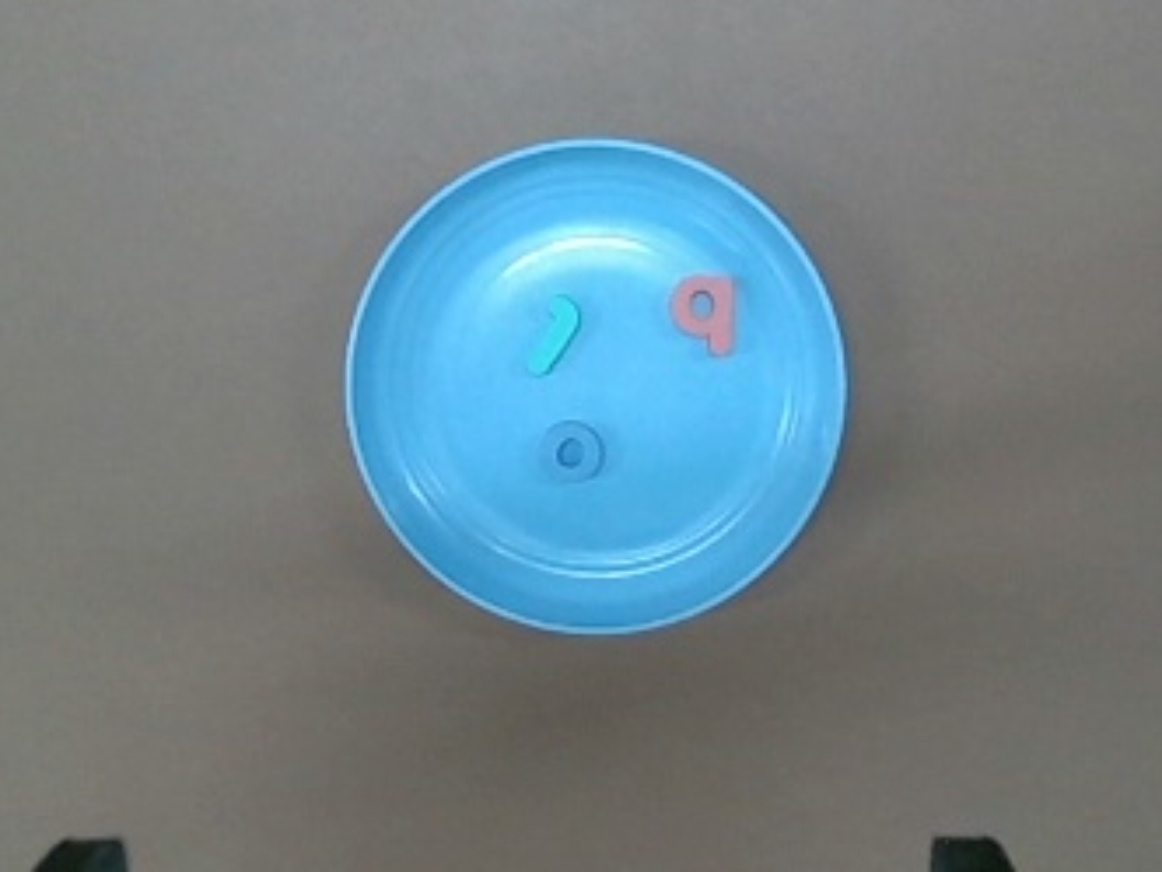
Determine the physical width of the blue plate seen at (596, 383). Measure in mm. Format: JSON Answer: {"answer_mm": 196}
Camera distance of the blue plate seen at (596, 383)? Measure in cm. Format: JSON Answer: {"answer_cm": 55.1}
